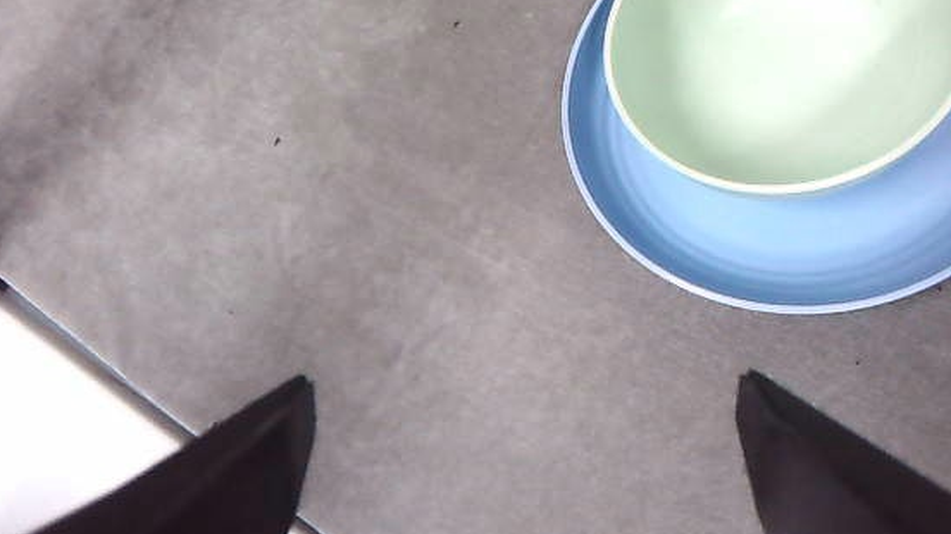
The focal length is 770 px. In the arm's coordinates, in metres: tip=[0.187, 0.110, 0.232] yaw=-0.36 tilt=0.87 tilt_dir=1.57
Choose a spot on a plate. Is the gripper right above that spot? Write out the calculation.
Plate: pixel (857, 252)
Where the gripper would land: (730, 500)
Offset right in the picture ≈ 0.060 m
Offset up in the picture ≈ 0.093 m
Picture right, in the arm's axes = (cos(yaw), sin(yaw)) = (cos(-0.36), sin(-0.36)) = (0.936, -0.352)
Picture up, in the arm's axes = (-sin(yaw), cos(yaw)) = (0.352, 0.936)
Move = offset right × picture right + offset up × picture up = 0.060 × (0.936, -0.352) + 0.093 × (0.352, 0.936) = (0.089, 0.066) m
Target = tip + move = (0.187, 0.110) + (0.089, 0.066) = (0.276, 0.176) m
Distance to move = √(0.089² + 0.066²) = 0.111 m
Lined up (within 0.02 m)? 0.111 ≥ 0.02, so no
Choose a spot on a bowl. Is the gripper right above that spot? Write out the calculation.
Bowl: pixel (788, 33)
Where the gripper would land: (730, 500)
Offset right in the picture ≈ 0.048 m
Offset up in the picture ≈ 0.203 m
Picture right, in the arm's axes = (cos(yaw), sin(yaw)) = (cos(-0.36), sin(-0.36)) = (0.936, -0.352)
Picture up, in the arm's axes = (-sin(yaw), cos(yaw)) = (0.352, 0.936)
Move = offset right × picture right + offset up × picture up = 0.048 × (0.936, -0.352) + 0.203 × (0.352, 0.936) = (0.116, 0.173) m
Target = tip + move = (0.187, 0.110) + (0.116, 0.173) = (0.303, 0.283) m
Distance to move = √(0.116² + 0.173²) = 0.208 m
Lined up (within 0.02 m)? 0.208 ≥ 0.02, so no
